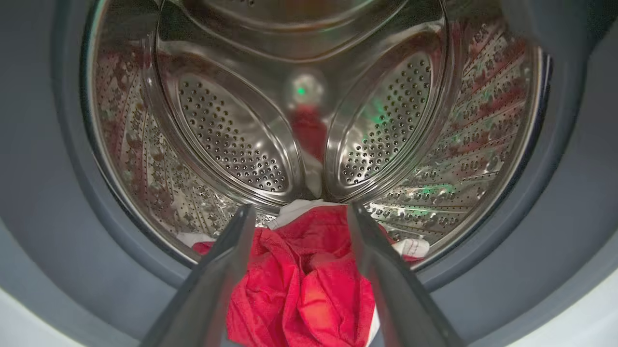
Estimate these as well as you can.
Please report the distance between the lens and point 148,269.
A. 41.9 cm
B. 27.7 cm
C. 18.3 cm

C

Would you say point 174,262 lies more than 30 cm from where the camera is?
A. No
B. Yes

A

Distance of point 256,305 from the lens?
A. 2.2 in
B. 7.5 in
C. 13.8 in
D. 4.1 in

B

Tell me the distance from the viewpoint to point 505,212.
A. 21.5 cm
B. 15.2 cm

B

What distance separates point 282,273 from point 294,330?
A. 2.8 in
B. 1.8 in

B

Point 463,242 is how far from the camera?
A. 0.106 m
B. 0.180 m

B

